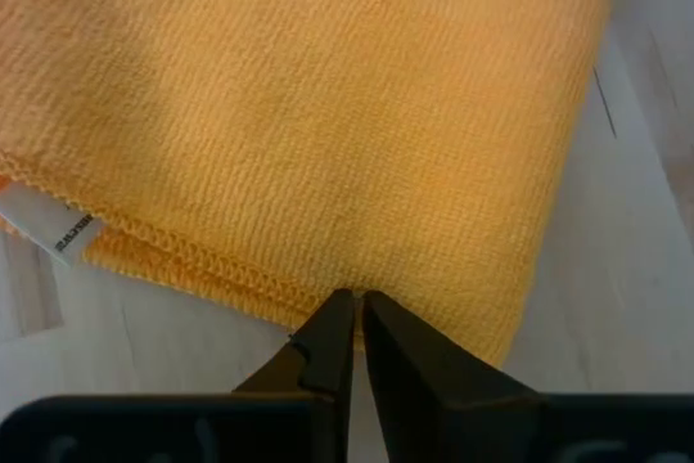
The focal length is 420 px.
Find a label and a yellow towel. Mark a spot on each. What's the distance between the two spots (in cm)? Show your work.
Label: at (62, 229), depth ~ 10.2 cm
Yellow towel: at (307, 145), depth ~ 11.0 cm
Difference across the image ~ 6.4 cm
Depth difference = 11.0 - 10.2 = 0.8 cm
Total distance = sqrt(difference across the image**2 + depth difference**2) = sqrt(6.4**2 + 0.8**2) = 6.4 cm
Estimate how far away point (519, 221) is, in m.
0.113
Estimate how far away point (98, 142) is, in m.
0.101
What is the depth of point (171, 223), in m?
0.103
